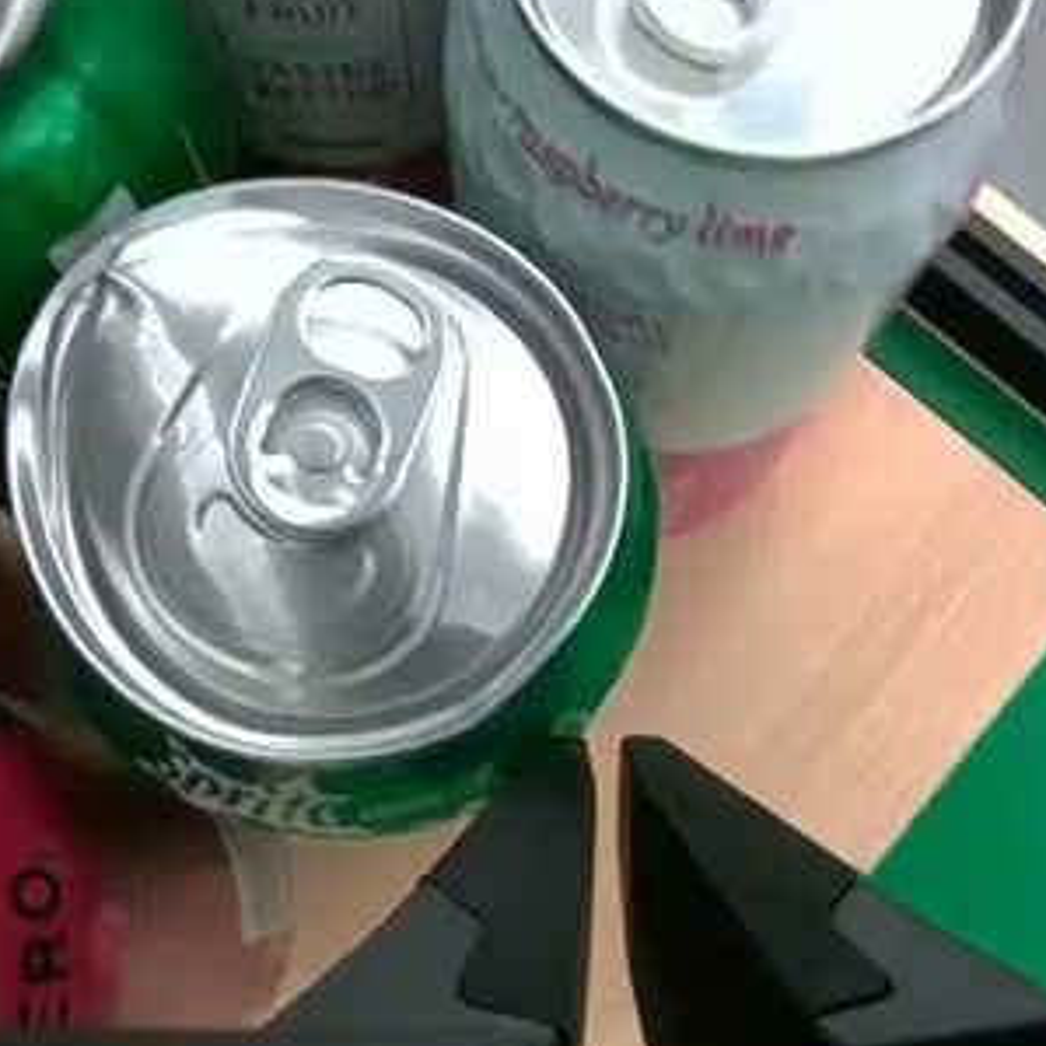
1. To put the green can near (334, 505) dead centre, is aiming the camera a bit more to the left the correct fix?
Yes.
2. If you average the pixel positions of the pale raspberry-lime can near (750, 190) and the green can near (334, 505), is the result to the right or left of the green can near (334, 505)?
Right.
